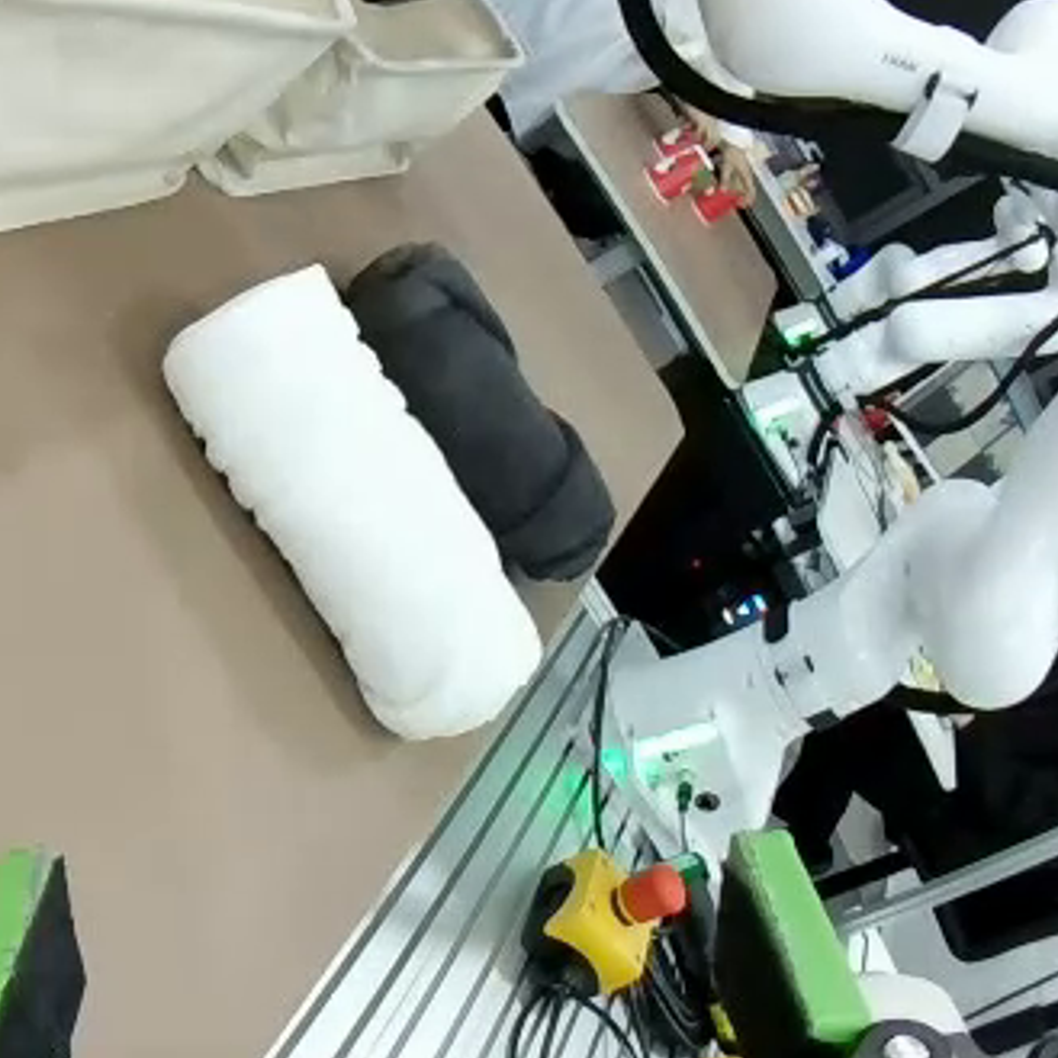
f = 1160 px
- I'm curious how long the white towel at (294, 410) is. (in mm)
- 209 mm
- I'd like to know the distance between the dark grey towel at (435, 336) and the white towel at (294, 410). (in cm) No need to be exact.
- 17 cm
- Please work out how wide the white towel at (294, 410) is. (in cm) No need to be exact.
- 8 cm
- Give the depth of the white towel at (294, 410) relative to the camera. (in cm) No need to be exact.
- 48 cm
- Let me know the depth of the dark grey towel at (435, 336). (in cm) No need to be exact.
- 63 cm
